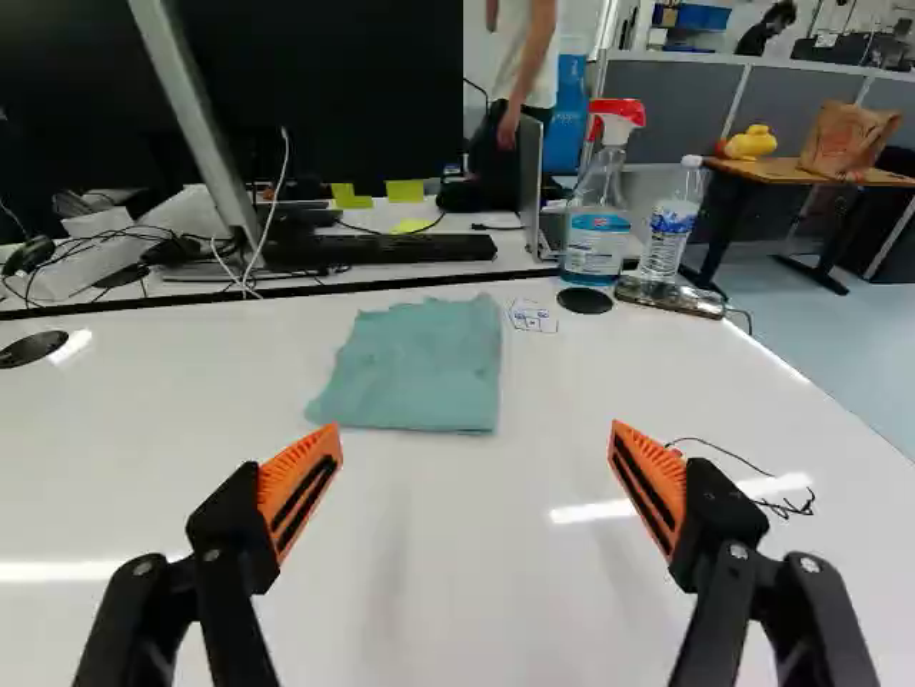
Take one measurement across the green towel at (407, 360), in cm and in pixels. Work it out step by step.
Actual size ≈ 21.0 cm
Edges: (334, 357), (500, 365)
Apparent size = √((500 - 334)² + (365 - 357)²) = 166 px
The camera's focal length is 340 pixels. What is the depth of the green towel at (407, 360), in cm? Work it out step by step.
Depth = focal length · actual size / apparent size = 340 · 21.0 / 166 = 43.0 cm
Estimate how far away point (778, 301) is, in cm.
207.2
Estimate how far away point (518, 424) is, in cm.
35.6
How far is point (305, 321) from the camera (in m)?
0.510
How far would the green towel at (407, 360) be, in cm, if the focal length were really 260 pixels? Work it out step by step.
Depth = focal length · actual size / apparent size = 260 · 21.0 / 166 = 32.9 cm
